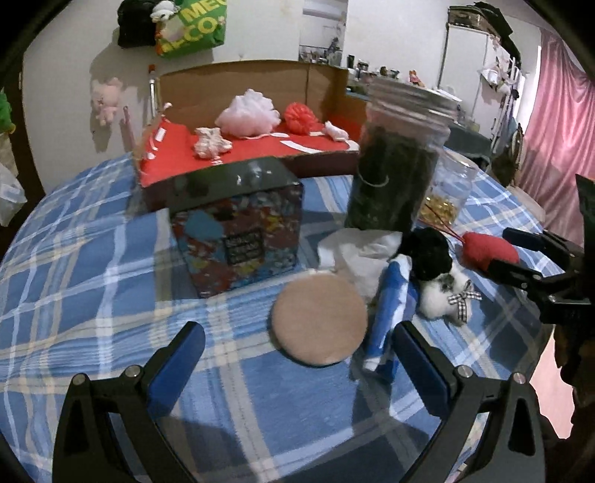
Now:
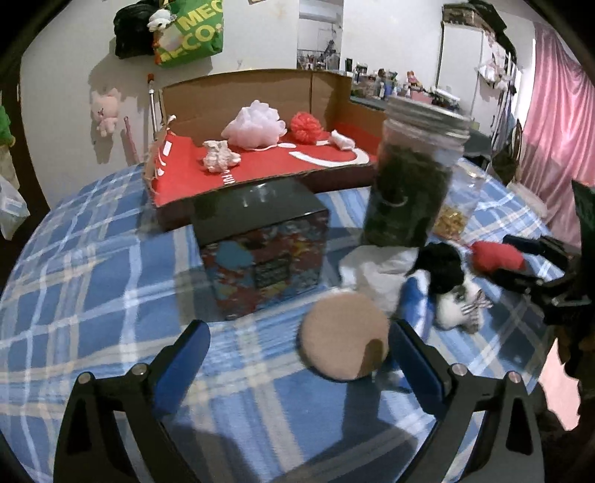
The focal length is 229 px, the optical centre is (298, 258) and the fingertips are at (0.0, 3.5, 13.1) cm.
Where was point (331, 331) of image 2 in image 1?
[304, 313]
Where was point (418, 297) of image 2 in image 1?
[400, 282]
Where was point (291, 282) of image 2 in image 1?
[266, 260]
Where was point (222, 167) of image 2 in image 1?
[212, 152]
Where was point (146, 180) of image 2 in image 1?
[135, 161]
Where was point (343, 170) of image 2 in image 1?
[331, 156]
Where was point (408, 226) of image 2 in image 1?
[391, 208]
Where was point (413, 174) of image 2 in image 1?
[397, 155]
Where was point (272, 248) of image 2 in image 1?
[242, 220]
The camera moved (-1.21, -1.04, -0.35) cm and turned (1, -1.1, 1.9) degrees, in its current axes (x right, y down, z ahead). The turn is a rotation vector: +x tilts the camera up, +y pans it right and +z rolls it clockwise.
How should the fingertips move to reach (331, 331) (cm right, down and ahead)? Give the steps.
Match in image 1: (304, 313)
Lens distortion: small
Corrected for the turn = (304, 313) rotated by (-1, 1.1, -1.9) degrees = (310, 317)
Shift in x = 310 - 331 = -21 px
Pixels from centre = 310 - 298 = 12 px
Depth = (focal length * move right - pixels from centre * move ahead) / shift = (229 * (-1.21) - 12 * (-0.35)) / (-21) = (-277.09 - (-4.2)) / (-21) = -272.89 / (-21) = 13.0 cm
Right of the camera: about 2.0 cm
Down from the camera: about 4.4 cm
From the fingertips = (right, down, depth) - fingertips = (2.0, 4.4, 13.0) - (0.0, 3.5, 13.1) = (2.0, 0.9, -0.1) cm
Is that point where the fingertips would close? yes
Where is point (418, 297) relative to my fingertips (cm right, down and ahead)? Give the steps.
Match in image 1: (400, 282)
Lens distortion: too large to triangulate
Estimated depth: about 13.1 cm
Right of the camera: about 7.8 cm
Down from the camera: about 2.5 cm
From the fingertips = (right, down, depth) - fingertips = (7.8, 2.5, 13.1) - (0.0, 3.5, 13.1) = (7.8, -1.0, 0.0) cm
Is that point where the fingertips would close? no
